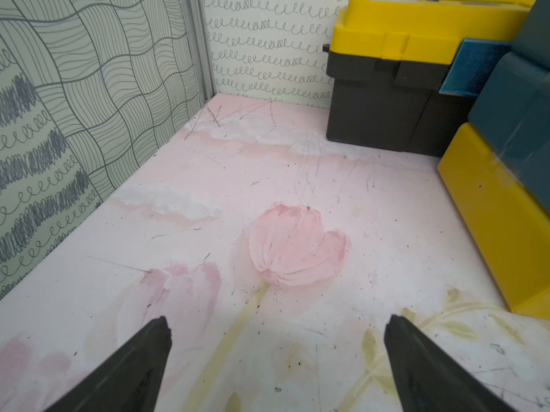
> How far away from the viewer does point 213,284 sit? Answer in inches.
9.0 in
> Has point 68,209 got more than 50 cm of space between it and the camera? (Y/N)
N
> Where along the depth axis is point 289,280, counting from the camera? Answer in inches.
9.1 in
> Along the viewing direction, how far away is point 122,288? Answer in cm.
22.5 cm
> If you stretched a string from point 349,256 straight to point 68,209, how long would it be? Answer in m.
0.362 m
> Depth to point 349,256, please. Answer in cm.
25.0 cm
